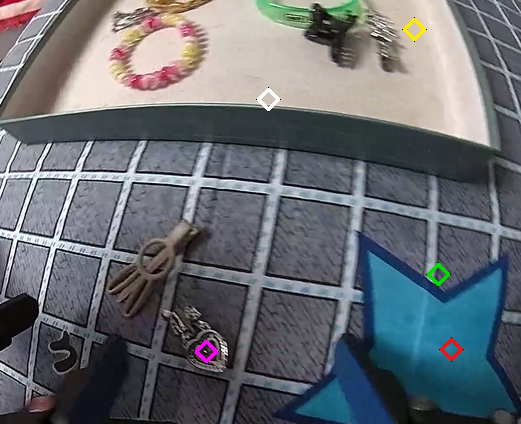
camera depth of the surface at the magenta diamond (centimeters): 12.8
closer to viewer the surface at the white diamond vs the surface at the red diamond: surface at the red diamond
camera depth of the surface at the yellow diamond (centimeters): 18.3
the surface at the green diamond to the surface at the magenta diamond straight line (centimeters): 11.3
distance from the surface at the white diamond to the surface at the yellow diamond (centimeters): 13.1
